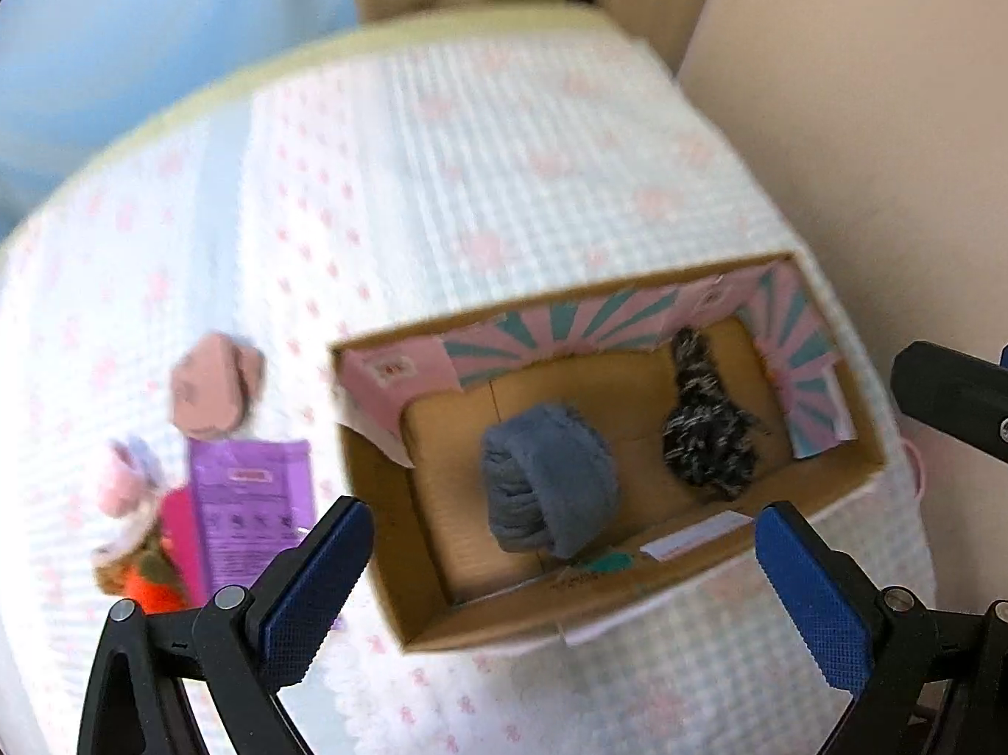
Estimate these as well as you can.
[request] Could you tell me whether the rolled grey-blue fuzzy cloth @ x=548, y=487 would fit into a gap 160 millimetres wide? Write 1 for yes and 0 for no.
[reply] 1
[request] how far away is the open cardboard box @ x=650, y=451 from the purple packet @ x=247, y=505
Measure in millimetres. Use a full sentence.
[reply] The distance separating the purple packet @ x=247, y=505 and the open cardboard box @ x=650, y=451 is roughly 299 millimetres.
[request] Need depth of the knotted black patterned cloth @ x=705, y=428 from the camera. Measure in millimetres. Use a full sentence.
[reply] The z-distance from the camera to the knotted black patterned cloth @ x=705, y=428 is 294 millimetres.
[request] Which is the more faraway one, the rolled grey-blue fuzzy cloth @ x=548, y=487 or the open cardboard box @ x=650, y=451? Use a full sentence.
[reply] Of the rolled grey-blue fuzzy cloth @ x=548, y=487 and the open cardboard box @ x=650, y=451, the one sitting further away is the open cardboard box.
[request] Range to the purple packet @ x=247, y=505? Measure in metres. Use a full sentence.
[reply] Along the camera's viewing axis, the purple packet @ x=247, y=505 is 0.259 metres out.
